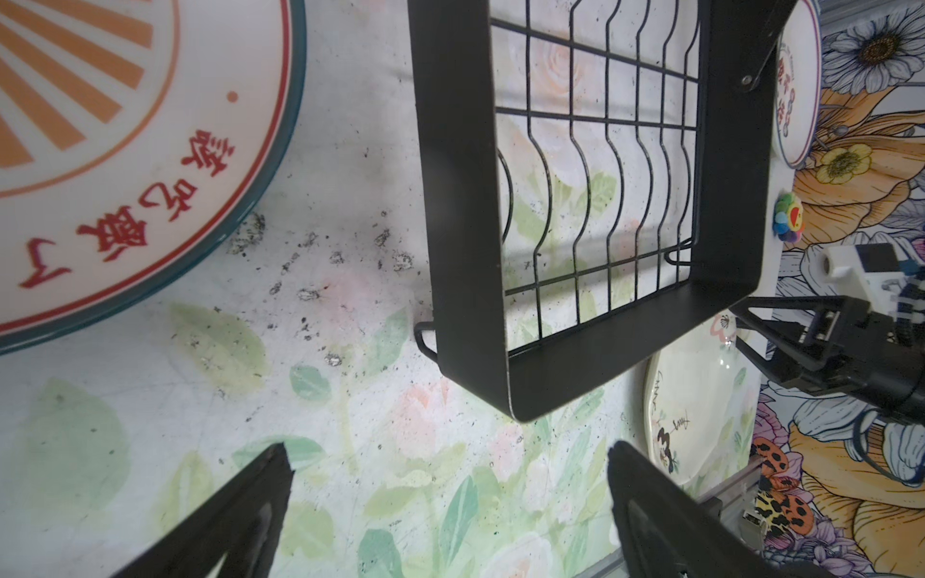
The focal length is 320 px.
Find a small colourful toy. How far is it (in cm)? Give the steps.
Location: (788, 225)
Opposite edges: (786, 241), (792, 193)
Span in the image = sqrt((792 - 786)^2 + (241 - 193)^2) = 48 px
Physical span: about 6.9 cm
Distance = focal length * physical span / span in the image = 320 * 6.9 / 48 = 46.0 cm
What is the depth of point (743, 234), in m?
0.269
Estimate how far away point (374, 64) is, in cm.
15.2
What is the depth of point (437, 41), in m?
0.118
